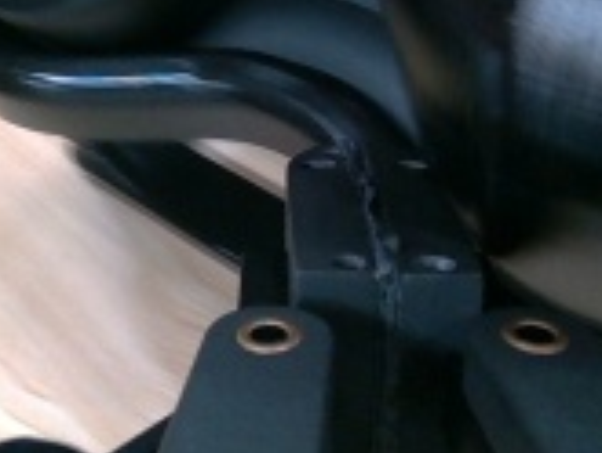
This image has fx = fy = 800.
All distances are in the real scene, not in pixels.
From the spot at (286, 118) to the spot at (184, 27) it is four centimetres.
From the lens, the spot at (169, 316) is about twenty-eight centimetres away.
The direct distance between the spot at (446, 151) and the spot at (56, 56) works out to thirteen centimetres.
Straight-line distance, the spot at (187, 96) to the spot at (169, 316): eleven centimetres.
